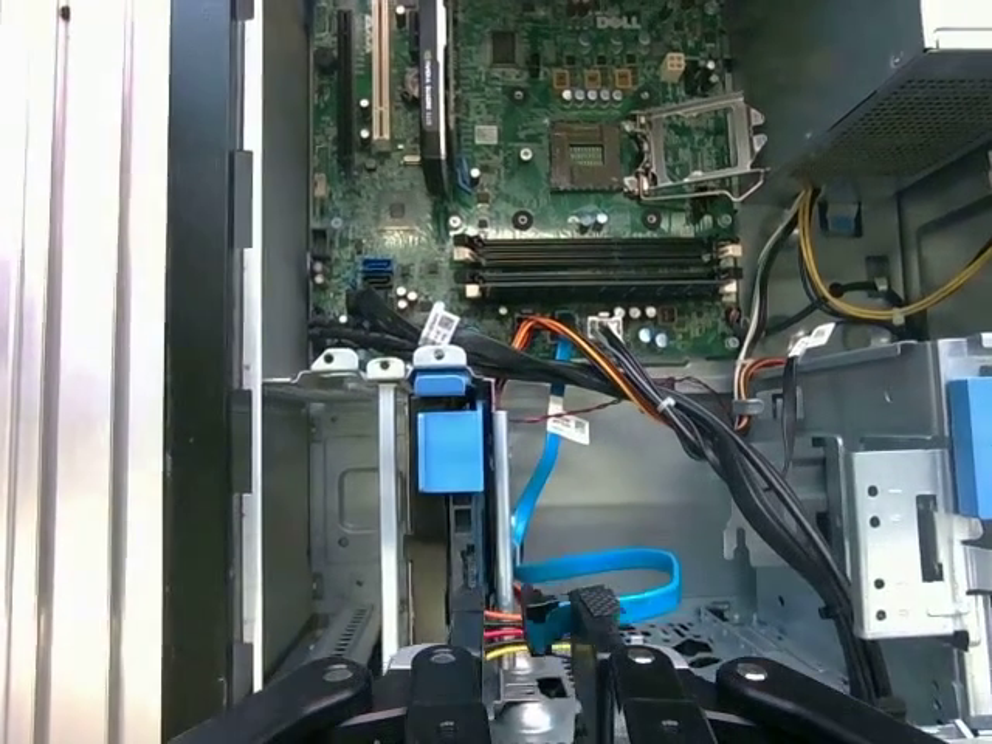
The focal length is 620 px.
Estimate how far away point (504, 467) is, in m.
0.212
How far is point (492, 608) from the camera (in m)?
0.206
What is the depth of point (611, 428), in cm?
36.6
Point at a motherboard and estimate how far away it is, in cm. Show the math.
Location: (521, 158)
Opposite edges: (313, 177), (734, 182)
Size in the image = √((734 − 313)² + (182 − 177)²) = 421 px
Real size ≈ 23.9 cm
Distance = focal length × real size / size in the image = 620 × 23.9 / 421 = 35.2 cm
